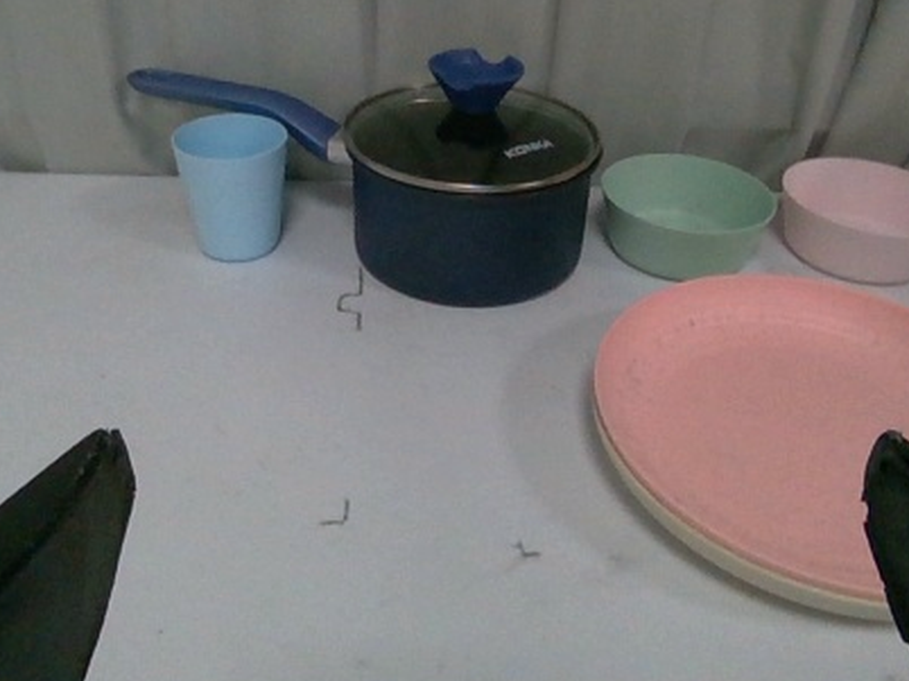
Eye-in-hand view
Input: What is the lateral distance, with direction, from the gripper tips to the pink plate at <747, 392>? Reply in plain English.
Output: To line the gripper up with the pink plate at <747, 392>, it needs to move 7.3 in to the right.
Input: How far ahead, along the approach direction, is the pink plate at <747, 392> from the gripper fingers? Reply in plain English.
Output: Projected onto the approach axis, the distance from the fingertips to the pink plate at <747, 392> comes to 12.3 in.
